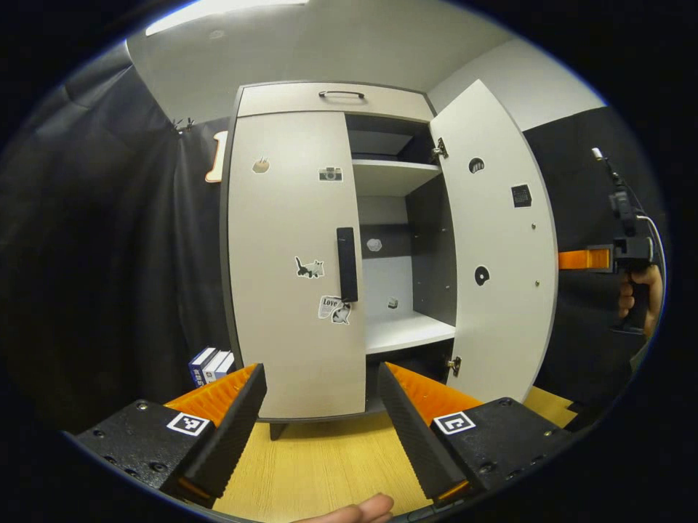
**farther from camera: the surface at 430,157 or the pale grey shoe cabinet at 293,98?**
the surface at 430,157

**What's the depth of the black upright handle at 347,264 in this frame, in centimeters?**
39 centimeters

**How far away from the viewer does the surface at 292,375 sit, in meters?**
0.41 meters

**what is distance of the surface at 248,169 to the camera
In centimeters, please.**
39 centimeters

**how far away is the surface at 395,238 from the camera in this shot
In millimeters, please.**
761 millimeters

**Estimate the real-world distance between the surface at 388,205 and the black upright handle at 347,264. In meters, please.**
0.44 meters

